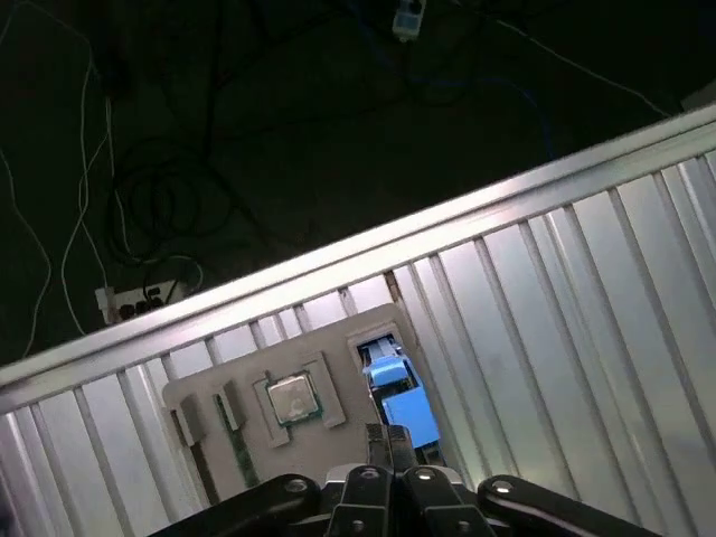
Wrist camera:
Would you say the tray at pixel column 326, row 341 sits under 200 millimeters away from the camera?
No
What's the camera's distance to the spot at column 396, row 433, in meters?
It's about 0.147 meters away.
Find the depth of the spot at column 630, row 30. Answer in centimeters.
120.4 centimeters, roughly.
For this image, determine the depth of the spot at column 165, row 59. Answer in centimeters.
It's roughly 122.3 centimeters from the lens.
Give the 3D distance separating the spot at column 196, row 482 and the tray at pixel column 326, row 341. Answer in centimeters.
It comes to 15.3 centimeters.
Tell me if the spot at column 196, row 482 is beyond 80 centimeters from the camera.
No
